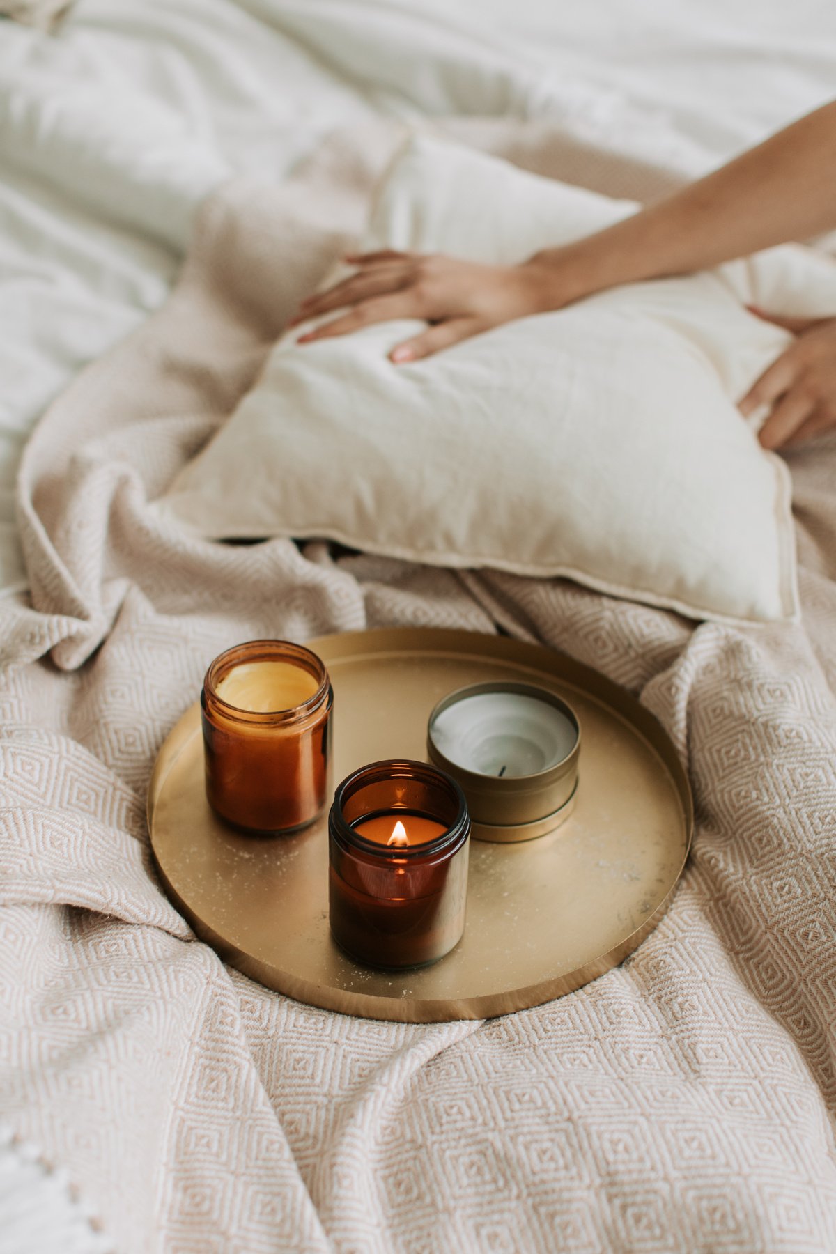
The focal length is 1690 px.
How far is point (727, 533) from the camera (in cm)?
104.1
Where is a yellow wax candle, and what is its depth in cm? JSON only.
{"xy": [266, 686], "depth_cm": 94.9}
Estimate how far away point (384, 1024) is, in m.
0.838
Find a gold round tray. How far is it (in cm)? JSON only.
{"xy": [509, 884], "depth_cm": 90.0}
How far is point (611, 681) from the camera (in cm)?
101.7
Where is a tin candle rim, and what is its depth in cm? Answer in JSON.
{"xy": [505, 780], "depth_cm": 89.7}
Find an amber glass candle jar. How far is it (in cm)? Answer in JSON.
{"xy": [399, 864], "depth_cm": 81.1}
